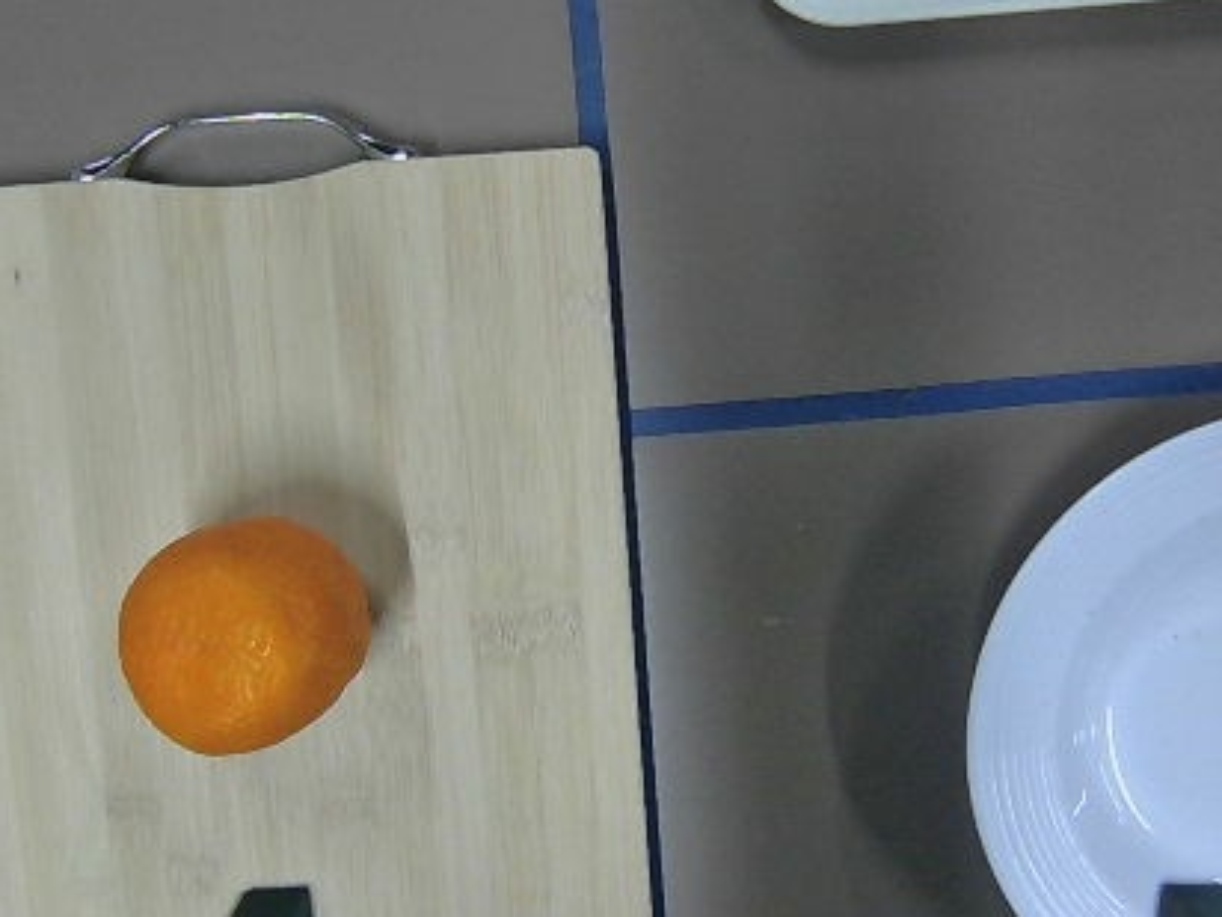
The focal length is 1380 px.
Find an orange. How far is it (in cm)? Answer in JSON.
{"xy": [247, 615], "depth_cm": 41.4}
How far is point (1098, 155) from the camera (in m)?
0.46
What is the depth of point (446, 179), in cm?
46.6
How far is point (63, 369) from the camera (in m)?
0.47
